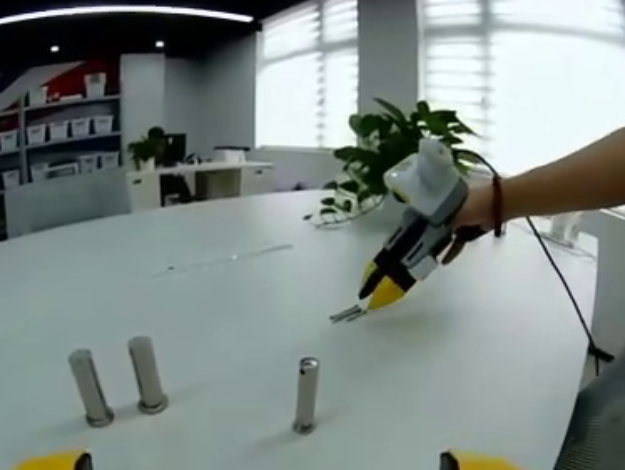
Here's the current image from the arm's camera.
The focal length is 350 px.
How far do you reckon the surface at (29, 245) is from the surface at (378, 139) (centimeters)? Approximately 100.0 centimeters
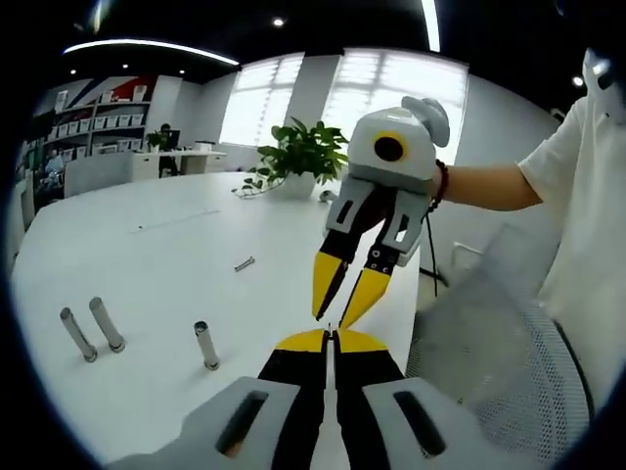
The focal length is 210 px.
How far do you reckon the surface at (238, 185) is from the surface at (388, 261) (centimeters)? Approximately 93.0 centimeters
